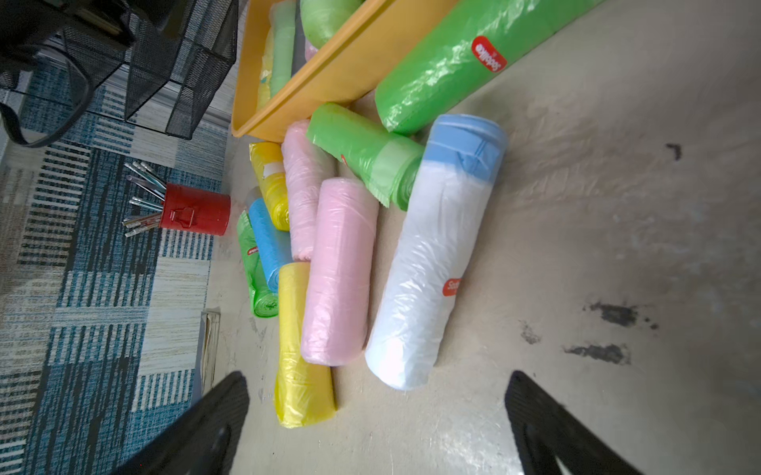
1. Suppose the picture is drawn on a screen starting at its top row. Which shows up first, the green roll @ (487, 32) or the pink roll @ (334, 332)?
the green roll
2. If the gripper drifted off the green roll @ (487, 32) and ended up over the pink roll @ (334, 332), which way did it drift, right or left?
left
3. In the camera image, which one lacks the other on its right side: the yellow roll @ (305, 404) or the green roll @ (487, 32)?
the green roll
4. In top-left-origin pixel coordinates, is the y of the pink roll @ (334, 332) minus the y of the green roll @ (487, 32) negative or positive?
positive
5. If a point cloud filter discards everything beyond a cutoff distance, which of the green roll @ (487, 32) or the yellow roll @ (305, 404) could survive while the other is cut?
the green roll
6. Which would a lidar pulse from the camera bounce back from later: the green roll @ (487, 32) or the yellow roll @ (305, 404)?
the yellow roll
